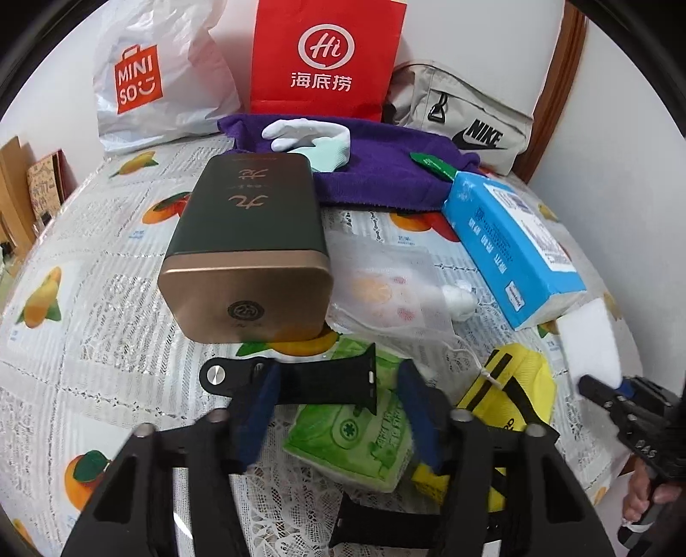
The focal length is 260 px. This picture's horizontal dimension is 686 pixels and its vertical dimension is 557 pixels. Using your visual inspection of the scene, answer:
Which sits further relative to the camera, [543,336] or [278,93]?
[278,93]

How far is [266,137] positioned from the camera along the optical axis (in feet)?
0.91

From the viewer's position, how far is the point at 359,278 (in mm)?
173

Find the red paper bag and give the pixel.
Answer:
(324, 58)

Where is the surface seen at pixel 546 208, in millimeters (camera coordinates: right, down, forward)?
(461, -200, 426)

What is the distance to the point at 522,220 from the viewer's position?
0.624 feet

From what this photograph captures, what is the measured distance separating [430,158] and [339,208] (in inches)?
7.91

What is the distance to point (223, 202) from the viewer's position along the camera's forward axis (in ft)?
0.40

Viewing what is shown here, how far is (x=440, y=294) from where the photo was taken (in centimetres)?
16.9

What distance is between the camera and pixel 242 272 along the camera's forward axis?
102 millimetres

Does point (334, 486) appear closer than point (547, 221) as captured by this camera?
Yes

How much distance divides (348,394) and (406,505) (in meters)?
0.07

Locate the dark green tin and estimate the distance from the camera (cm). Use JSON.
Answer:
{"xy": [253, 205], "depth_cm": 12.3}

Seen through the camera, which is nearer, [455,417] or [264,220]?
[455,417]

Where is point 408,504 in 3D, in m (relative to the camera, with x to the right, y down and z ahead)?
(0.036, 0.106, 0.101)

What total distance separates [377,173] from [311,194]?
18.8cm

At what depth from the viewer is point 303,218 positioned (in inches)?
4.87

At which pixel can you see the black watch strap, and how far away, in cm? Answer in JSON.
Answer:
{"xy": [296, 384], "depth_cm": 11.6}

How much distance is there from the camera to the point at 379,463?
0.310 feet

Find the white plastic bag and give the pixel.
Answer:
[160,76]

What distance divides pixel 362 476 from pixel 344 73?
477 mm
